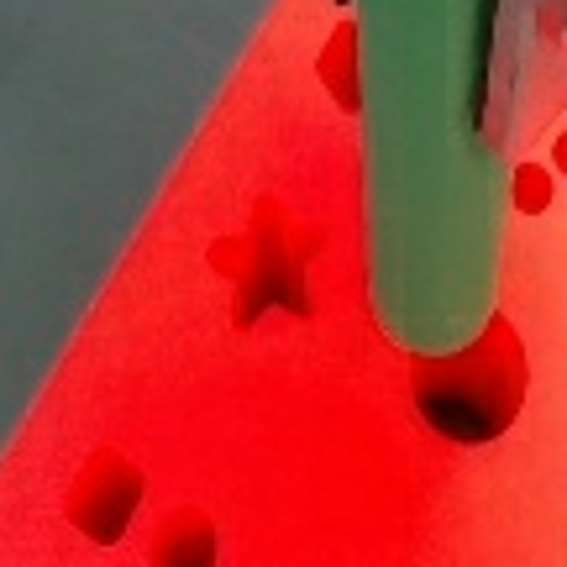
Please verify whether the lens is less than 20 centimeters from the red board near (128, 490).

no

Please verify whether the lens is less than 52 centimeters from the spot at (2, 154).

yes

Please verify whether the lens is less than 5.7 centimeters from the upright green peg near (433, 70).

no

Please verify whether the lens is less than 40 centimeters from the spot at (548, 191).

yes

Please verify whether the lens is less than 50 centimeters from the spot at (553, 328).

yes

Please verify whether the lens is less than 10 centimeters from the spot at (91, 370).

no

